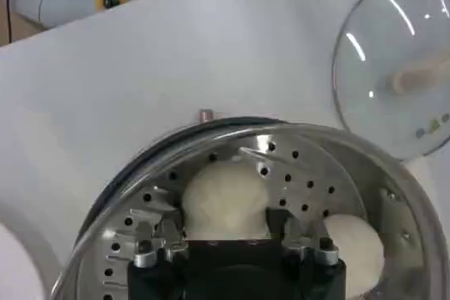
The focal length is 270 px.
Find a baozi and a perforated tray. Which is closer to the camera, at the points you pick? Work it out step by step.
Baozi: pixel (227, 197), depth ~ 18.7 cm
Perforated tray: pixel (311, 171), depth ~ 25.5 cm
Comparison: 18.7 < 25.5
Closer to the camera: baozi
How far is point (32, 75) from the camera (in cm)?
32.0
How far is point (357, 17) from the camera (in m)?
0.408
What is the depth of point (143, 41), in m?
0.344
